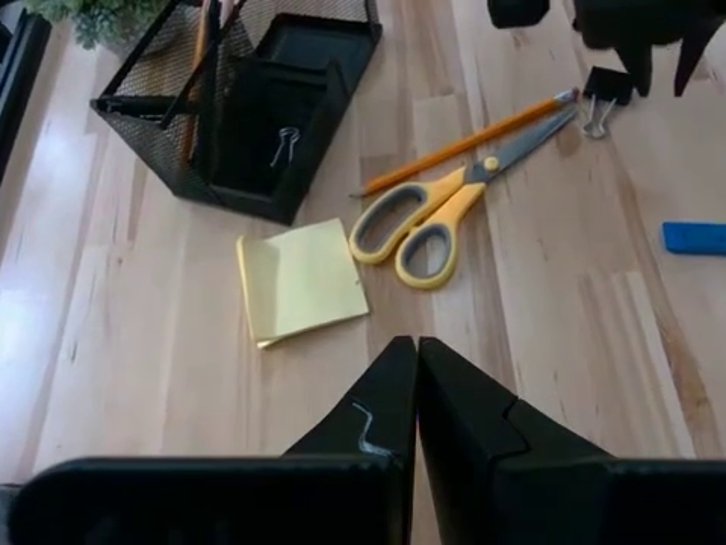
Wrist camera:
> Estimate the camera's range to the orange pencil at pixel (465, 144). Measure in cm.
Its depth is about 36.1 cm.
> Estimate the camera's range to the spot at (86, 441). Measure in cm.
Its depth is about 32.0 cm.
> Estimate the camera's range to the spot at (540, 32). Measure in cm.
Its depth is about 39.8 cm.
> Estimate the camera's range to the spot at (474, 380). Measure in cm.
Its depth is about 8.1 cm.
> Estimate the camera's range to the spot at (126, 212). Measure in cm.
Its depth is about 39.5 cm.
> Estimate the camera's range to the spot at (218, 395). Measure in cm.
Its depth is about 31.7 cm.
